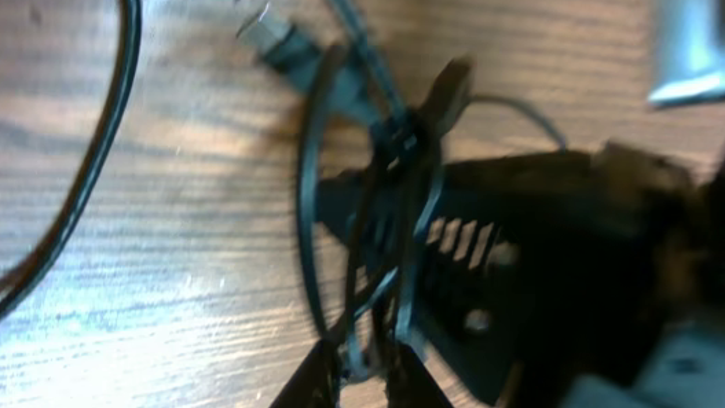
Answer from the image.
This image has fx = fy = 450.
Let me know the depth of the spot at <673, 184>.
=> 11.4 centimetres
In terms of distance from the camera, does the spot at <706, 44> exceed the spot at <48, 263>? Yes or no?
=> No
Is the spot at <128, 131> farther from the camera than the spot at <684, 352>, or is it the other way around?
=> The spot at <128, 131>
